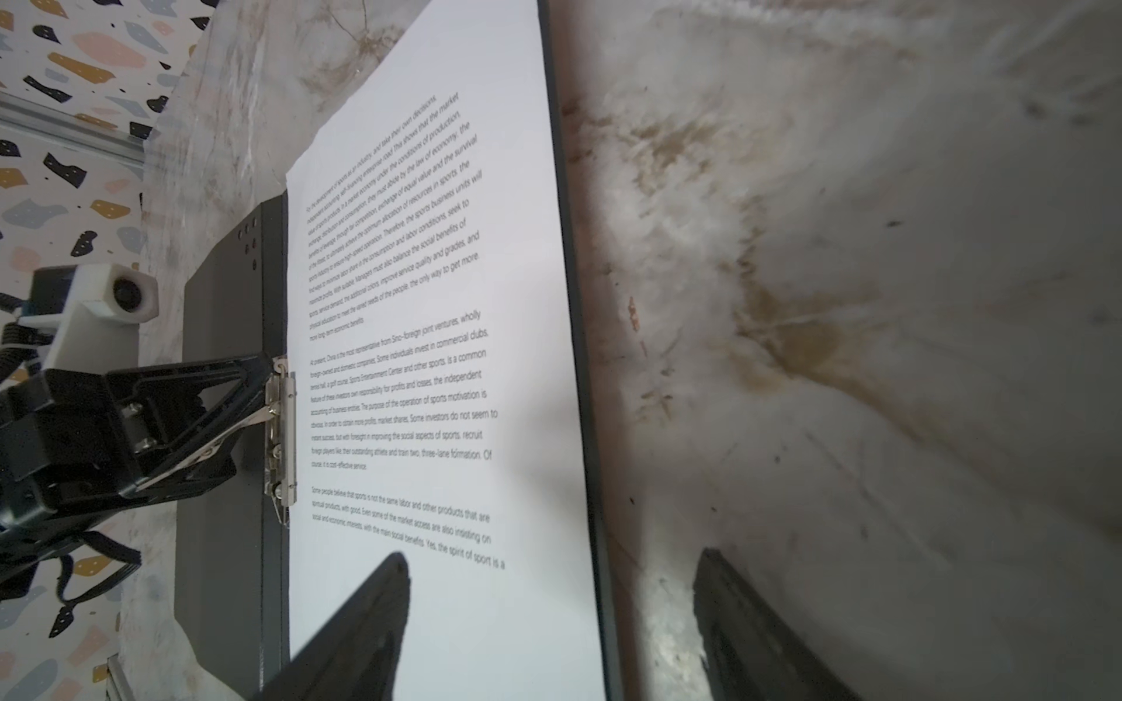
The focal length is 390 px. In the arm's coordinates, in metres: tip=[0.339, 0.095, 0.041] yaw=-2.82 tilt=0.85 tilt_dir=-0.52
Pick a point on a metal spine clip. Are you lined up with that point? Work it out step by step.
Metal spine clip: at (284, 437)
Spot straight below the gripper: (591, 546)
Offset right in the picture ≈ -0.210 m
Offset up in the picture ≈ 0.018 m
Picture right, in the arm's axes = (cos(yaw), sin(yaw)) = (cos(-2.82), sin(-2.82)) = (-0.949, -0.316)
Picture up, in the arm's axes = (-sin(yaw), cos(yaw)) = (0.316, -0.949)
Move = offset right × picture right + offset up × picture up = -0.210 × (-0.949, -0.316) + 0.018 × (0.316, -0.949) = (0.205, 0.049) m
Goal = tip + move = (0.339, 0.095) + (0.205, 0.049) = (0.544, 0.144) m
Length of the move = √(0.205² + 0.049²) = 0.211 m
Lined up (within 0.02 m)? 0.211 ≥ 0.02, so no
